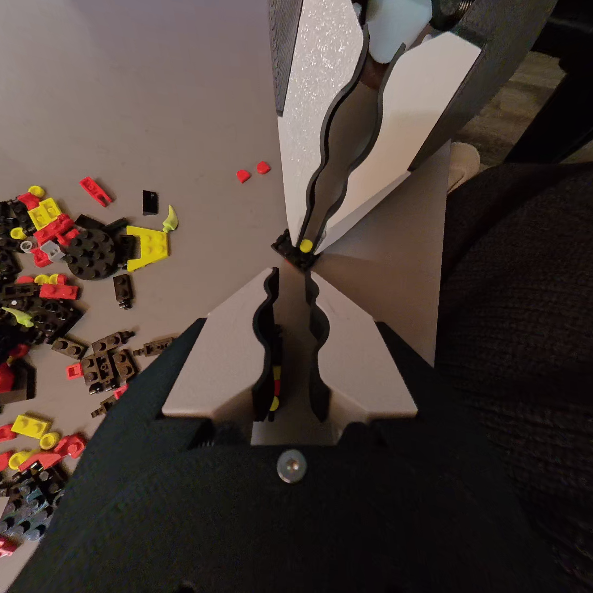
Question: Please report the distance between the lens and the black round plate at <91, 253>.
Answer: The black round plate at <91, 253> sits 0.154m from the camera.

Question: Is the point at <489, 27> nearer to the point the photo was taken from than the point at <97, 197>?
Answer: Yes

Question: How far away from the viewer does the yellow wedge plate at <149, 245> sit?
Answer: The yellow wedge plate at <149, 245> lies at roughly 0.159m from the camera.

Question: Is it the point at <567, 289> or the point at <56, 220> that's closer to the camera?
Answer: Looking at the point at <567, 289> and the point at <56, 220>, the camera sits closer to the point at <567, 289>.

